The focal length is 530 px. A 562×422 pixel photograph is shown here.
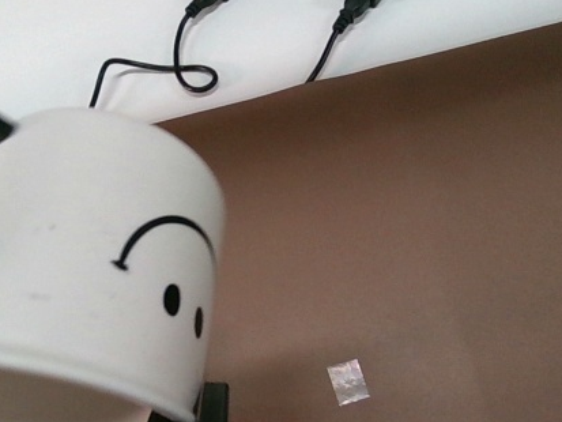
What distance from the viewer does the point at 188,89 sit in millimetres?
552

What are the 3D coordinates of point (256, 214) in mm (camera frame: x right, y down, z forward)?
(-23, 3, 478)

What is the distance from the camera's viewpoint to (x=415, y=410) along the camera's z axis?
39.6 cm

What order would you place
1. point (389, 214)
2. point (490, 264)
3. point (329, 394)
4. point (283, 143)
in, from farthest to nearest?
1. point (283, 143)
2. point (389, 214)
3. point (490, 264)
4. point (329, 394)

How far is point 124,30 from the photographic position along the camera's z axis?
604 millimetres

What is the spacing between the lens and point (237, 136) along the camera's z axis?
0.517 meters

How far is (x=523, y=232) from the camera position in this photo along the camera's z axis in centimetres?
44.3

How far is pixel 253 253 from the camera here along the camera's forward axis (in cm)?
46.3

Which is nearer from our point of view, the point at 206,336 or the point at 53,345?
the point at 53,345

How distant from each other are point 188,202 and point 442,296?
1.055 ft

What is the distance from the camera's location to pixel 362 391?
1.330 feet

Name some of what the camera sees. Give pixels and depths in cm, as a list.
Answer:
- small shiny scrap [349, 384]: 40.8 cm
- cup [60, 278]: 12.2 cm

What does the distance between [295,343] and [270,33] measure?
1.097 feet

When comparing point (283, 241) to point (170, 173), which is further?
point (283, 241)

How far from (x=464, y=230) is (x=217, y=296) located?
0.699 ft

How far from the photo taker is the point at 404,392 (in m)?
0.402

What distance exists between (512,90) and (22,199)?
47.1 cm

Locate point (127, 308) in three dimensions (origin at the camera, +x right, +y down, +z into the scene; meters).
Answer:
(-0.038, 0.024, 0.128)
